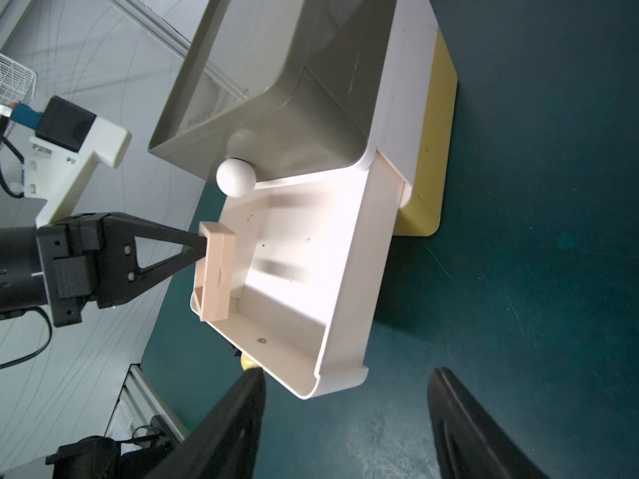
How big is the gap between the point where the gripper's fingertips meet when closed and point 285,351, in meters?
0.153

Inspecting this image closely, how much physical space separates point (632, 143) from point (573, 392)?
18.5cm

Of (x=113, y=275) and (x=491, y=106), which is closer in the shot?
(x=113, y=275)

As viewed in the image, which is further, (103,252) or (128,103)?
(128,103)

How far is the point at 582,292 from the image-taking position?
19.1 cm

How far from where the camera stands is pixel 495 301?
0.226m

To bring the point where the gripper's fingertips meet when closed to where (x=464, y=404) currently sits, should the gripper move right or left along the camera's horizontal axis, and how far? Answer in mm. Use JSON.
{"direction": "right", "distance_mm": 27}

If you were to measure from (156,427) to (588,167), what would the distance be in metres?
0.680

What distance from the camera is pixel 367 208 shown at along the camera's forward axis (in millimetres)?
191

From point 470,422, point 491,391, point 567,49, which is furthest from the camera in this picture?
point 567,49

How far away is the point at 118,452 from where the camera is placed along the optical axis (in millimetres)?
413

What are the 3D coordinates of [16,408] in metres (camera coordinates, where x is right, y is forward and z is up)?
(-0.588, 0.569, -0.307)

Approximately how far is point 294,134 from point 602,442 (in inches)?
10.58

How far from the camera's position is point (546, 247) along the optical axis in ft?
0.698

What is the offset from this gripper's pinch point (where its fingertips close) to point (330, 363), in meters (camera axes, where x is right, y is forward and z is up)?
(-0.003, 0.085, -0.027)

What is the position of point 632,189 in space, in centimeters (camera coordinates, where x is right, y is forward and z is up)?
(23.8, 18.8, 3.5)

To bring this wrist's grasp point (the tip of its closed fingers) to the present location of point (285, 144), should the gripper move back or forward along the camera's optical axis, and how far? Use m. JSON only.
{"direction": "forward", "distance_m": 0.077}

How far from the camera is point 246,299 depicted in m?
0.323

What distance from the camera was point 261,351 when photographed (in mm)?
226

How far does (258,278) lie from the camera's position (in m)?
0.320

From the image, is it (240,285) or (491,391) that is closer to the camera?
(491,391)

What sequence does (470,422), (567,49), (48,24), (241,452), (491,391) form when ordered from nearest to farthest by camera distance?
(470,422), (241,452), (491,391), (567,49), (48,24)

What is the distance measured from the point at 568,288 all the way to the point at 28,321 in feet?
2.787

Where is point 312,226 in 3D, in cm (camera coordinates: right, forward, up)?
(-0.6, 28.5, 1.3)

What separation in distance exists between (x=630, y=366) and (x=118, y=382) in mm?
876

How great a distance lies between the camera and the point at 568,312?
192 millimetres

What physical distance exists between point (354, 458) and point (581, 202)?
0.297 metres
